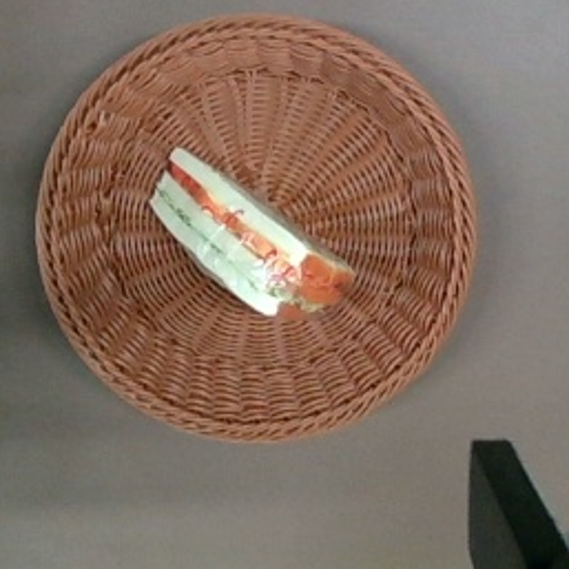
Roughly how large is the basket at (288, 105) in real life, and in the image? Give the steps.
Actual size ≈ 29.0 cm
Opposite edges: (38, 228), (474, 228)
Size in pixels = 474 - 38 = 436 px
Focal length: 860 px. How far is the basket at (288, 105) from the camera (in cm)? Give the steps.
Distance = focal length · actual size / size in pixels = 860 · 29.0 / 436 = 57.2 cm
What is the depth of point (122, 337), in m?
0.60
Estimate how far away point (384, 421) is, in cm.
65.8
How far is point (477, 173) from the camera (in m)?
0.62
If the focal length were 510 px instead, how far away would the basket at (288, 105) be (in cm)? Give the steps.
Distance = focal length · actual size / size in pixels = 510 · 29.0 / 436 = 33.9 cm
